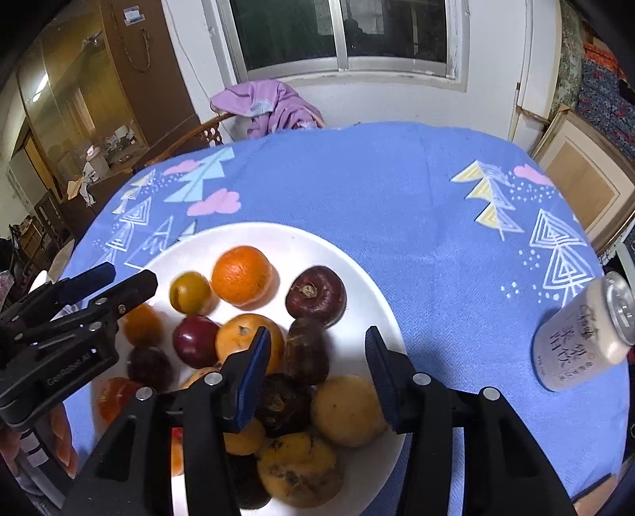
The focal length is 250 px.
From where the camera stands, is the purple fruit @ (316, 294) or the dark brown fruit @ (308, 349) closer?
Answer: Should be the dark brown fruit.
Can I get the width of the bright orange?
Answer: I'd say 0.046 meters.
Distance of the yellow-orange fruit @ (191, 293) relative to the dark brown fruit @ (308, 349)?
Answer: Somewhere around 0.104 meters.
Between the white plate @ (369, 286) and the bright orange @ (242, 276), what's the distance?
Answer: About 0.084 meters apart.
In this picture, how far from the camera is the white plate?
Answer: 0.152 meters.
